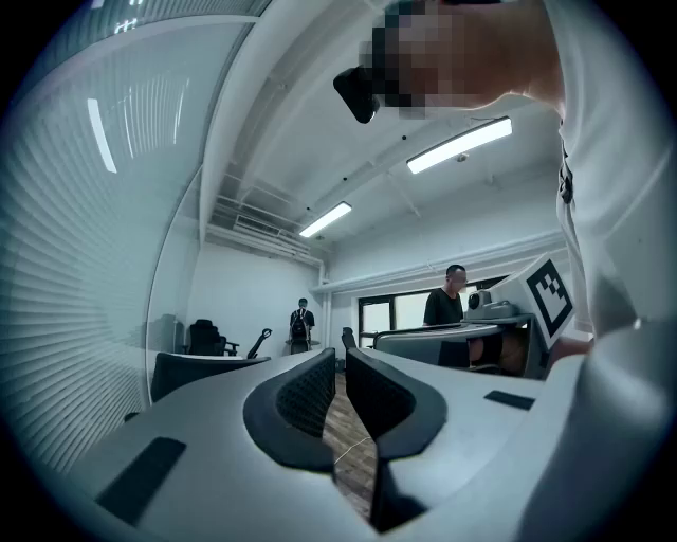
Q1. What's the 3D distance the surface at (337, 307) to the surface at (305, 175) in feet?
A1. Close to 9.8 feet.

Q2. Depth reading at the surface at (305, 175) in feet?
A2. About 7.8 feet.

Q3. What's the camera's distance to the surface at (337, 307) in feet?
A3. I'd say 12.9 feet.

Q4. From the camera's point of view, which is nearer: the surface at (357, 144) or the surface at (233, 335)?
A4. The nearer one is the surface at (357, 144).

Q5. If you stretched a string from the surface at (357, 144) straight to the surface at (367, 175), how long would it be in feet?
A5. Roughly 1.5 feet in a straight line.

Q6. How far away from the viewer does the surface at (367, 175) sit in feet?
A6. Maybe 6.9 feet.

Q7. What distance separates the surface at (453, 219) from the camera in feet?
A7. That's 7.9 feet.

